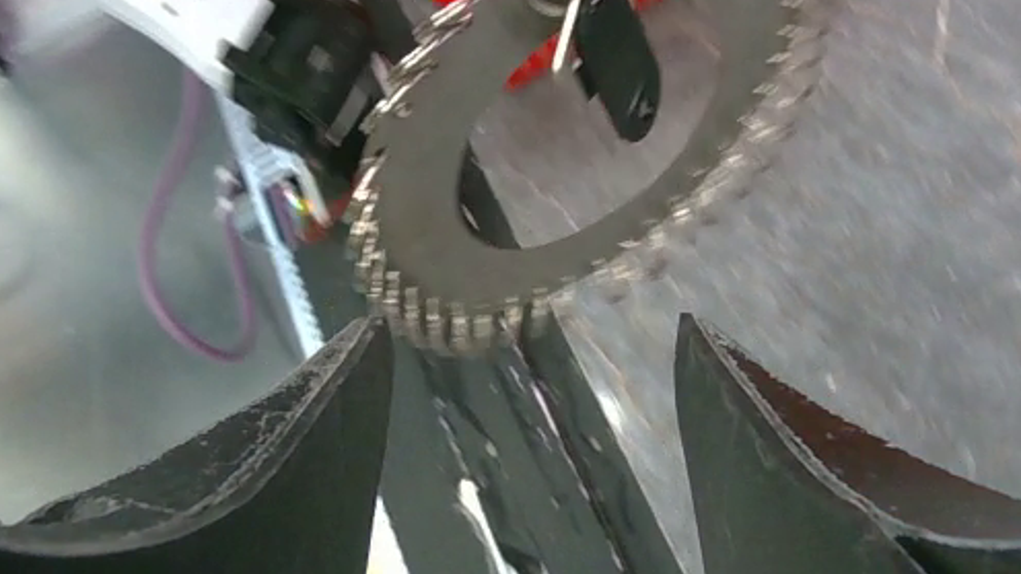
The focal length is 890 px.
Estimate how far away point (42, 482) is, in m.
0.58
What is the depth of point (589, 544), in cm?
49.8
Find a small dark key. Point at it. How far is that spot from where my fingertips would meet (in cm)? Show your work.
Where the fingertips would meet: pixel (531, 339), depth ~ 14.9 cm
Small dark key: pixel (616, 79), depth ~ 17.3 cm
Ahead = object depth - fingertip depth = 17.3 - 14.9 = 2.4 cm
Right of the fingertips ~ 1.6 cm
Down from the fingertips ~ -4.8 cm
Distance = sqrt(ahead**2 + right**2 + down**2) = sqrt(2.4**2 + 1.6**2 + (-4.8)**2) = 5.6 cm
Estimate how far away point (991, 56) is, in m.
0.56
